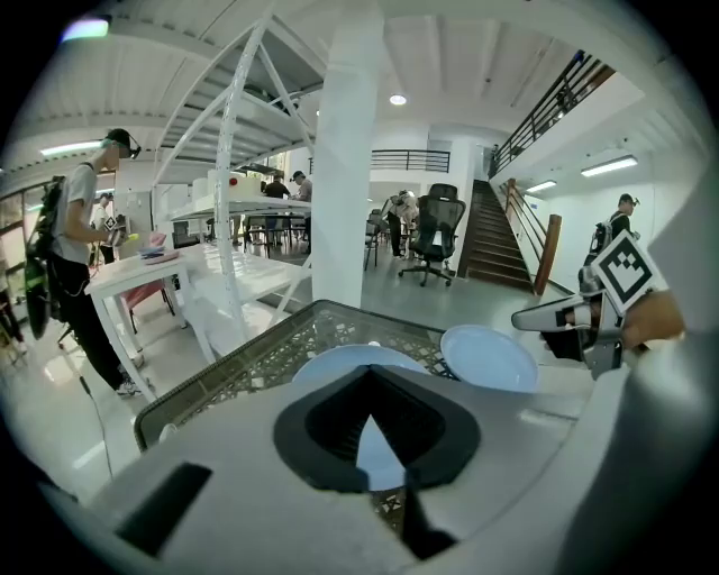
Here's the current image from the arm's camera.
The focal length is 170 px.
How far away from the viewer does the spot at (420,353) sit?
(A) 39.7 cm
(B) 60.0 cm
A
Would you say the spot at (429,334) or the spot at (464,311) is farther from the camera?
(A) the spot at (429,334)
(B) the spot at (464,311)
B
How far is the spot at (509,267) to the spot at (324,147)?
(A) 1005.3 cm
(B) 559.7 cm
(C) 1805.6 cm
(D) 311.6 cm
D
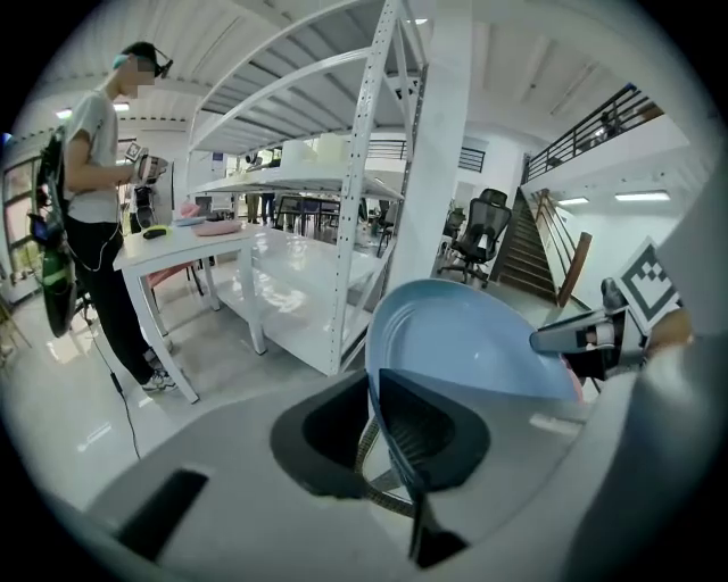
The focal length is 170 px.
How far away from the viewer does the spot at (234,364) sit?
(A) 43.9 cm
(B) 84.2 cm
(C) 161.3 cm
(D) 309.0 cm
B
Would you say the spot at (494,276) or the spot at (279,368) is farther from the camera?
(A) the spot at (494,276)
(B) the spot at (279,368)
A
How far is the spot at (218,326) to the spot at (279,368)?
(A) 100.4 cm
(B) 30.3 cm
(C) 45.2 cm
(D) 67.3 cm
D
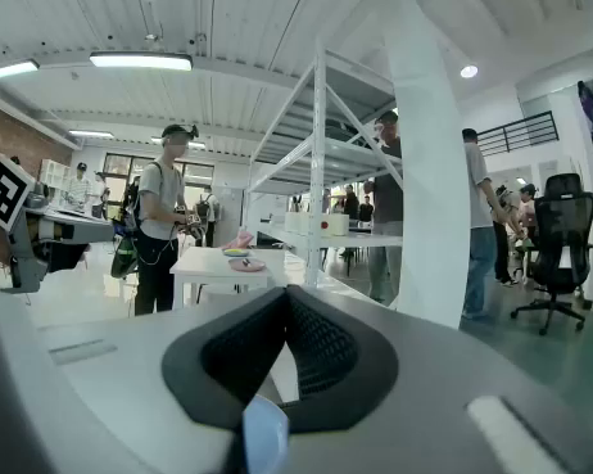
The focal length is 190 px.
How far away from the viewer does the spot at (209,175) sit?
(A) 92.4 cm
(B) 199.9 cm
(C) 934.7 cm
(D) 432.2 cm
D
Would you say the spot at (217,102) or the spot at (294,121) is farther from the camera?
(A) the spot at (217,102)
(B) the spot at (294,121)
A
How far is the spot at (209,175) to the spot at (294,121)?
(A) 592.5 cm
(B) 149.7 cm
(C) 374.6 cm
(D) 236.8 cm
C
